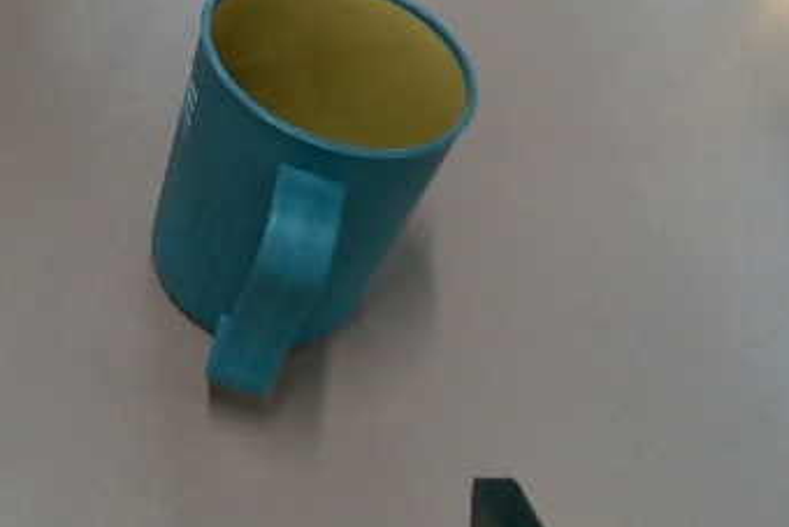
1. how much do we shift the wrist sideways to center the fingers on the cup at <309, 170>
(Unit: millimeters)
Close to 21 mm right.
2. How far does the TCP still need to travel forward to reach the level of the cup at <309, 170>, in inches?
About 2.6 in.
